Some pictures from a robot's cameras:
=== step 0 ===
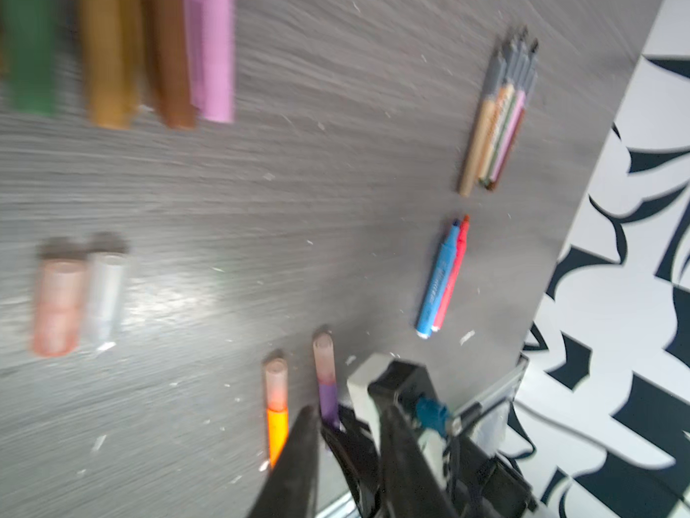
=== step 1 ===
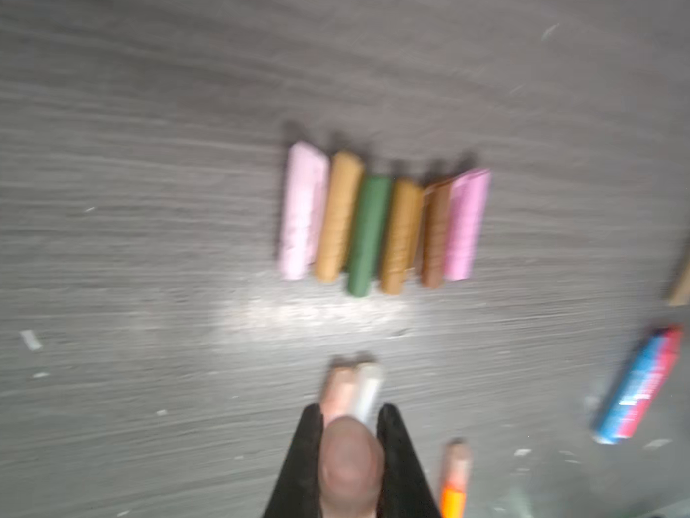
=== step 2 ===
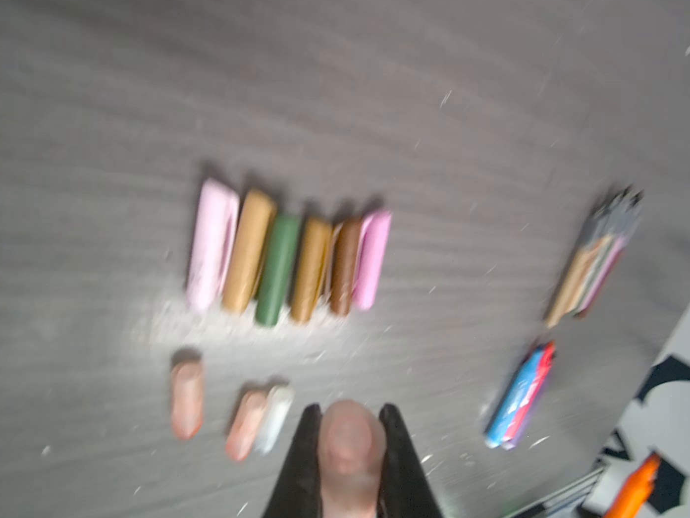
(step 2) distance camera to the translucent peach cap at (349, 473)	7.7cm
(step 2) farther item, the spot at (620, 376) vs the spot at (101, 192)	the spot at (620, 376)
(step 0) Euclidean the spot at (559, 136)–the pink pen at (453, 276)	24.9cm
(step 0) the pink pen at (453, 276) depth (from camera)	34.7cm
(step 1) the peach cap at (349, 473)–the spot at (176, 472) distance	18.4cm
